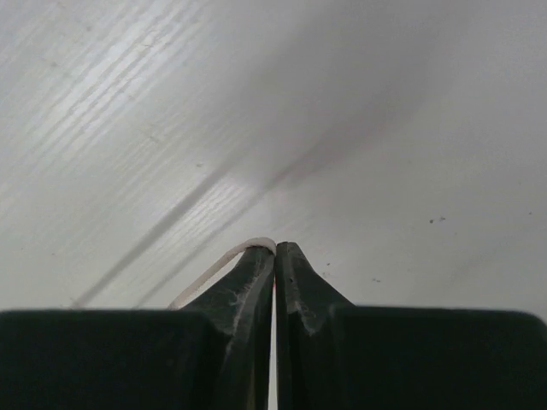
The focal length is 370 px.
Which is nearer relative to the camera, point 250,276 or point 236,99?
point 250,276

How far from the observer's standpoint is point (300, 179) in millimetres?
177

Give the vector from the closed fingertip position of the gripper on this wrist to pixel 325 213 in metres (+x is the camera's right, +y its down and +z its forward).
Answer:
(0.026, -0.014, 0.037)

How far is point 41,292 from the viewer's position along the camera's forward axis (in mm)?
198

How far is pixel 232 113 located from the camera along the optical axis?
0.16 meters

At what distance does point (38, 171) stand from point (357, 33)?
151mm

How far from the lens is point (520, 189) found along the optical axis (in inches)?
7.42

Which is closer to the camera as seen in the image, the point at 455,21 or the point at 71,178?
the point at 455,21

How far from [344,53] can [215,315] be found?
0.396 feet

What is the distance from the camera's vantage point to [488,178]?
184mm

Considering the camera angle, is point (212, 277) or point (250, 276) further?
point (212, 277)

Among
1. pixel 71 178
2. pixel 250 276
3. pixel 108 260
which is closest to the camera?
pixel 250 276

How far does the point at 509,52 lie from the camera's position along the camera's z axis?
0.15 metres

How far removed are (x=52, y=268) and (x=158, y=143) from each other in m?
0.09

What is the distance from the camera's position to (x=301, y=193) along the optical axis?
7.11 inches

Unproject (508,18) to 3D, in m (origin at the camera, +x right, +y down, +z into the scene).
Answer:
(0.097, -0.077, 0.148)

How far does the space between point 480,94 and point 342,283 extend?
0.388ft

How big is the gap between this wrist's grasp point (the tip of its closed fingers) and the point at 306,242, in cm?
4.8

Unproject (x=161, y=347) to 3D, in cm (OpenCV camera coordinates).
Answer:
(-1.1, 1.3, 3.5)

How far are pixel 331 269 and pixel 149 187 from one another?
105 mm

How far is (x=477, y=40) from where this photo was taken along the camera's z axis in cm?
15.2

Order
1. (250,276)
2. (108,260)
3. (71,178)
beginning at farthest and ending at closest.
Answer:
1. (108,260)
2. (71,178)
3. (250,276)

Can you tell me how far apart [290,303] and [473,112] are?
0.453 ft

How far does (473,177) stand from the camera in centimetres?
18.3

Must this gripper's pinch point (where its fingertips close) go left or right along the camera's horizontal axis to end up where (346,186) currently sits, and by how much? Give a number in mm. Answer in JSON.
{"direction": "right", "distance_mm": 35}

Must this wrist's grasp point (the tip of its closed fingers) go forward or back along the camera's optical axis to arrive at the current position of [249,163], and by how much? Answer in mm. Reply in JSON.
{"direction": "forward", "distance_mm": 22}

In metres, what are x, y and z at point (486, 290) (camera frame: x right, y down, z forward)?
(0.130, 0.052, 0.221)
